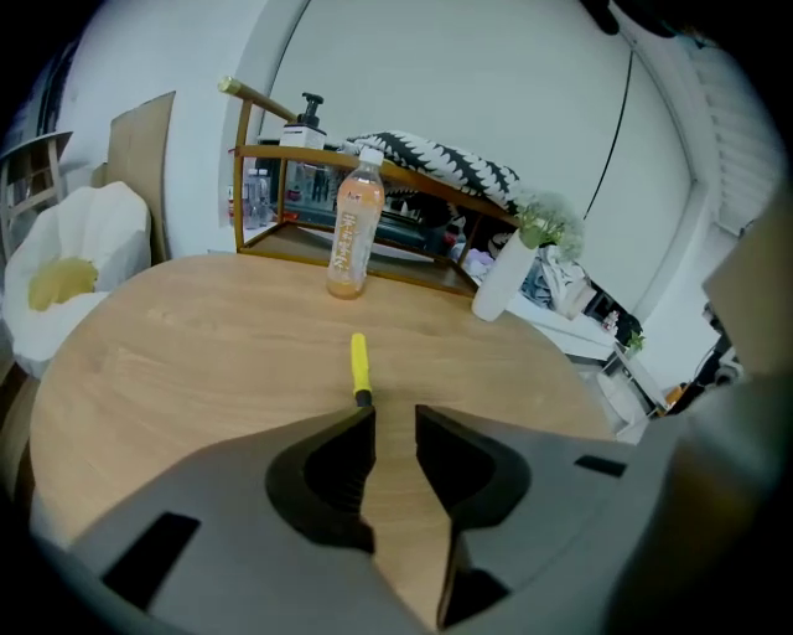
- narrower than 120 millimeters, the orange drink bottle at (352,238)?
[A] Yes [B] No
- A
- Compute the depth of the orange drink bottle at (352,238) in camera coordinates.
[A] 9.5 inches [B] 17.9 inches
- A
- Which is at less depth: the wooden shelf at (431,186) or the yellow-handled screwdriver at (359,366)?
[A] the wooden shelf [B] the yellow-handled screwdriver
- B
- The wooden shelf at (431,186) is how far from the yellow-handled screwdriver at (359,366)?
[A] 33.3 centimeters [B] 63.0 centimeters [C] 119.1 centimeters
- A
